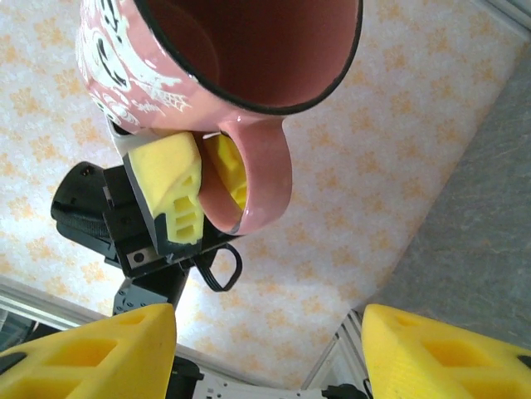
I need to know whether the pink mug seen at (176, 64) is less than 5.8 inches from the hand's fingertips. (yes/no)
Yes.

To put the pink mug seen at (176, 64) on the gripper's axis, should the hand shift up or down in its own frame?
Up.

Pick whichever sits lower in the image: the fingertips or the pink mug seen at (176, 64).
The fingertips.

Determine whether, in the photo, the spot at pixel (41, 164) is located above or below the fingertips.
Above.

